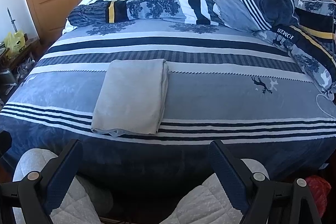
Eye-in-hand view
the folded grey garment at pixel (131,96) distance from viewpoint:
56.3 centimetres
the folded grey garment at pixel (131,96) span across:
22.9 centimetres
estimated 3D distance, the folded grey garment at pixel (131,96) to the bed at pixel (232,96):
36.1 centimetres
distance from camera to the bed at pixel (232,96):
56.8 centimetres
